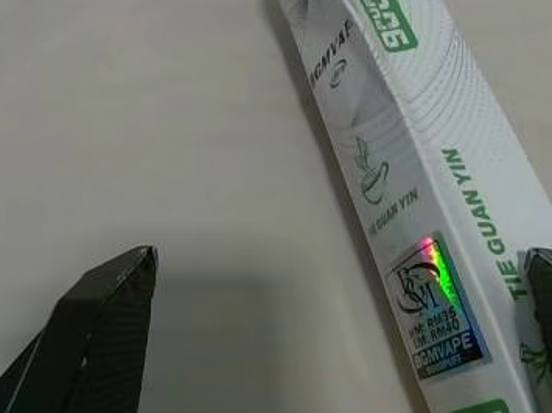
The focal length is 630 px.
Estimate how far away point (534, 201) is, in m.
0.118
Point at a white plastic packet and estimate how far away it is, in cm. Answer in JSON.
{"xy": [451, 204], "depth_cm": 10.9}
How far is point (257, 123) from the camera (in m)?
0.156
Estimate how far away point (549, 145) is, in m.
0.155
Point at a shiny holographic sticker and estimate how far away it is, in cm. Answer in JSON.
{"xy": [443, 340], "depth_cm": 10.9}
